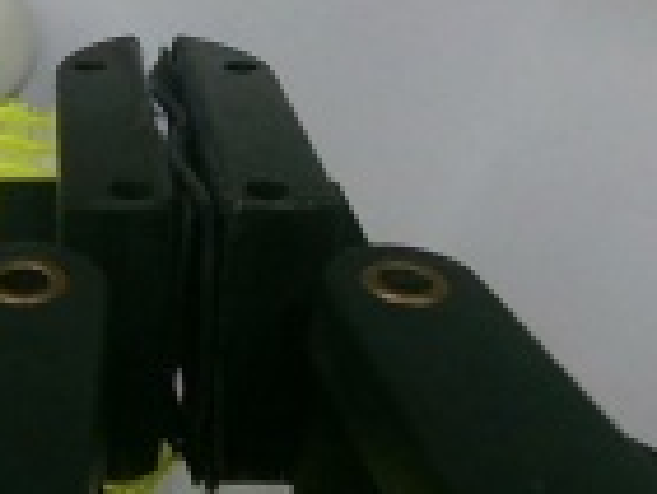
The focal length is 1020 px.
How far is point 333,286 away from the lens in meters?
0.08

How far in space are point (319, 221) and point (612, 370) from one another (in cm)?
8.4

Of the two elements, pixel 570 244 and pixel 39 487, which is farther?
pixel 570 244

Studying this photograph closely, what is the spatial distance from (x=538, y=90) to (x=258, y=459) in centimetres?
10.5

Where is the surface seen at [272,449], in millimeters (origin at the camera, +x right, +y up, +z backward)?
(-5, -17, -88)

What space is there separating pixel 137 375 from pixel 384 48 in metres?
0.11

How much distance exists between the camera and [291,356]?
8.6 cm

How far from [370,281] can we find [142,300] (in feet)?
0.06

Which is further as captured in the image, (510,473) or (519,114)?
(519,114)

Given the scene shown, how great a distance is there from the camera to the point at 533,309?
0.16 meters

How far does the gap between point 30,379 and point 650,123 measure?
13.1cm

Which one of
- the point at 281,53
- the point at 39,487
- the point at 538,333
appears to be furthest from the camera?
the point at 281,53

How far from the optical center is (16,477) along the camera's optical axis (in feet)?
0.18

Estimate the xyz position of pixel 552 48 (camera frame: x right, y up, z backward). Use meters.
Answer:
(0.036, 0.033, -0.178)

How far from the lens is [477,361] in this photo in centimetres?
7.3

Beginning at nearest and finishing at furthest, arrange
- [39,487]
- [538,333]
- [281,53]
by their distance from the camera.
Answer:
1. [39,487]
2. [538,333]
3. [281,53]

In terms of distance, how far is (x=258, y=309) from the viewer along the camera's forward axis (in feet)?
0.28

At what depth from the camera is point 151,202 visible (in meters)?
0.08

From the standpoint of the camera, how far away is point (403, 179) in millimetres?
170

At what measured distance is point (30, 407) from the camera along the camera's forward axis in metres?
0.06

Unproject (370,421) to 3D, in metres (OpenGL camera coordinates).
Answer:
(0.002, -0.012, -0.071)

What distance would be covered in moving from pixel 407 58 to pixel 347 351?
0.11 metres
